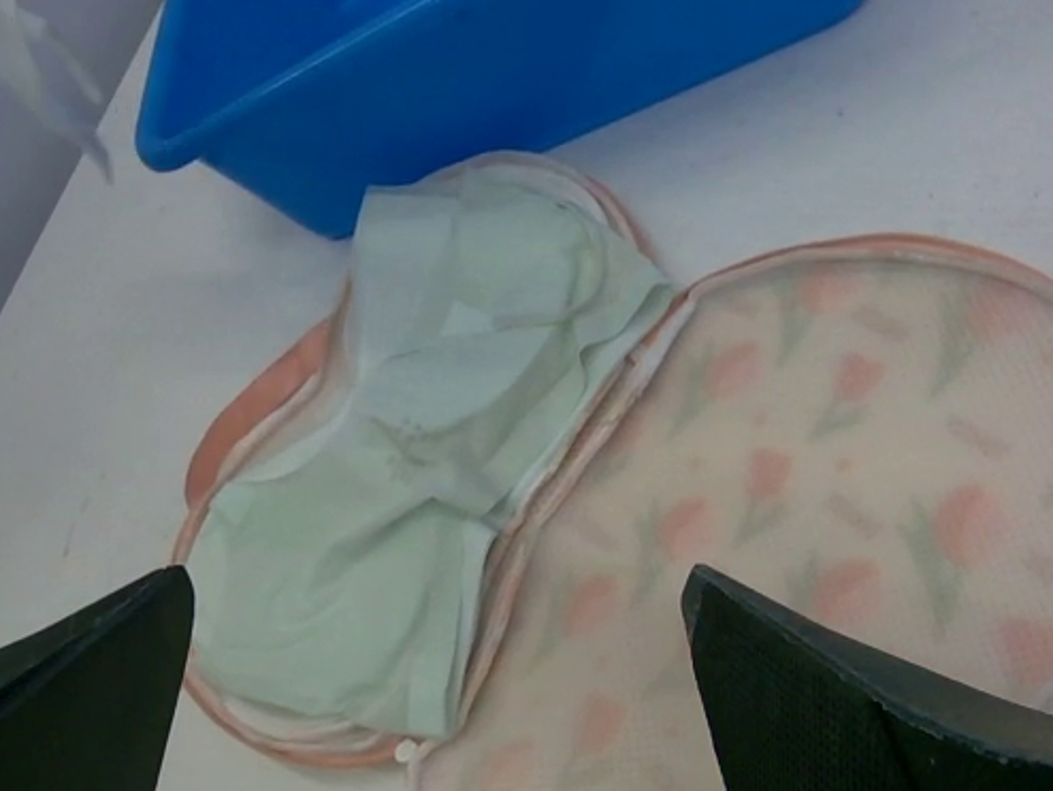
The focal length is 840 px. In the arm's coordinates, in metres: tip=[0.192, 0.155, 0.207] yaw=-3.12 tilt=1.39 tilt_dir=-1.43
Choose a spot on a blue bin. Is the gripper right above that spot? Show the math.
Blue bin: at (325, 69)
Going straight down, the gripper lands at: (725, 731)
Error right in the image ≈ -0.105 m
Error up in the image ≈ 0.284 m
Image right, in the arm's axes = (cos(yaw), sin(yaw)) = (cos(-3.12), sin(-3.12)) = (-1.000, -0.022)
Image up, in the arm's axes = (-sin(yaw), cos(yaw)) = (0.022, -1.000)
Move = error right × image right + error up × image up = -0.105 × (-1.000, -0.022) + 0.284 × (0.022, -1.000) = (0.111, -0.282) m
Target = tip + move = (0.192, 0.155) + (0.111, -0.282) = (0.303, -0.127) m
Length of the move = √(0.111² + (-0.282)²) = 0.303 m
Lined up (within 0.02 m)? 0.303 ≥ 0.02, so no
